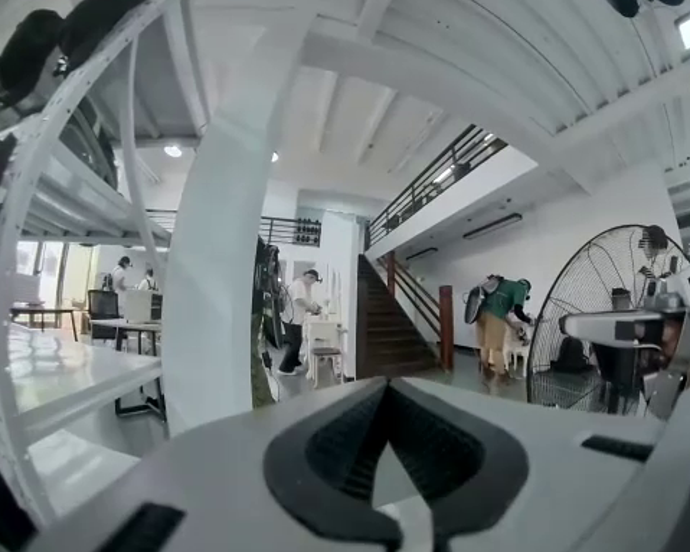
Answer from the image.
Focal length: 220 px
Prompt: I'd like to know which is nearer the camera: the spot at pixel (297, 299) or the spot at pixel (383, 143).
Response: the spot at pixel (297, 299)

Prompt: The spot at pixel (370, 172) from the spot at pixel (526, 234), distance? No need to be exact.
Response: roughly 5.5 m

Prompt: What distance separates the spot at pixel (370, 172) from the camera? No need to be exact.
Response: roughly 6.9 m

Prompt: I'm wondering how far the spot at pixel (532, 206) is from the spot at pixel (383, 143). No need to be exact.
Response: roughly 4.5 m

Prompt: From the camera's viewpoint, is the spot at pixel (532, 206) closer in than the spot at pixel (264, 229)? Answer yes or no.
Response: yes

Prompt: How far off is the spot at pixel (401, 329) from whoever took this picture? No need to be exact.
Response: roughly 3.7 m

